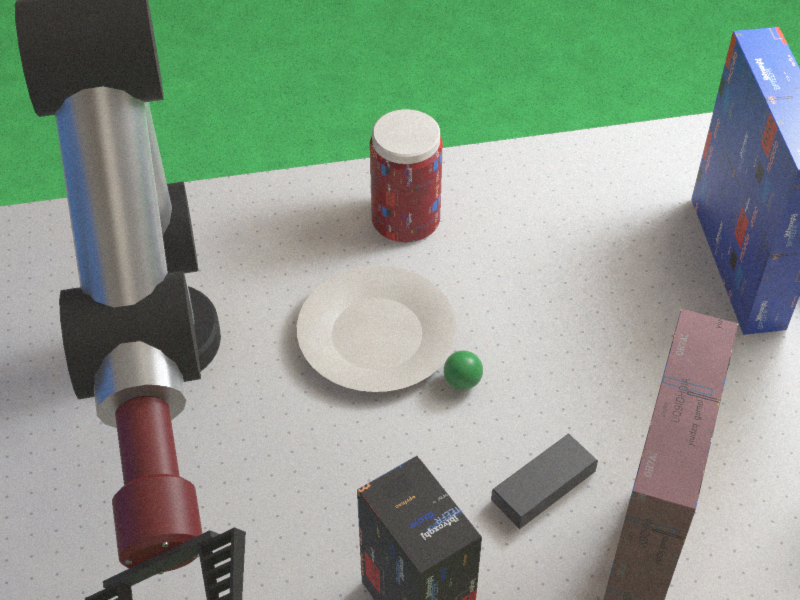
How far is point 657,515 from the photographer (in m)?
0.99

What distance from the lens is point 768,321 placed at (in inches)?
56.36

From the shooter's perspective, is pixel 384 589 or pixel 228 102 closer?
pixel 384 589

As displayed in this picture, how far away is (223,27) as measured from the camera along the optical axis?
3206mm

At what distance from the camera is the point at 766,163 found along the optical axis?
1.32 m

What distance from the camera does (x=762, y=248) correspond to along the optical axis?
53.50 inches

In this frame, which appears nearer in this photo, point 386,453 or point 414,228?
point 386,453

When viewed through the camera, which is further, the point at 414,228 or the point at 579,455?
the point at 414,228

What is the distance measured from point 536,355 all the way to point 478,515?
0.701 ft

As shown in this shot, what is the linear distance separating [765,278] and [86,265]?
72.1 cm

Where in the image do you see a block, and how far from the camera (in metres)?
(544, 480), 1.299 metres

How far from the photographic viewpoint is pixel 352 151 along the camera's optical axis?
9.603 feet

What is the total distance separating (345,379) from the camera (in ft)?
4.56

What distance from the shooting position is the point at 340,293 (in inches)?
57.90

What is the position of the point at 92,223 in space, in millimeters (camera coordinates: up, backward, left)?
(61, -1025, 244)

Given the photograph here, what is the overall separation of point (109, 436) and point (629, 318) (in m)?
0.59

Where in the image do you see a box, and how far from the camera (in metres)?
[415, 538], 1.089 metres

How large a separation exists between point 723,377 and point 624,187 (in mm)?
586

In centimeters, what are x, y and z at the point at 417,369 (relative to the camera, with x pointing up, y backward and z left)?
(-7.5, -140.1, -1.9)
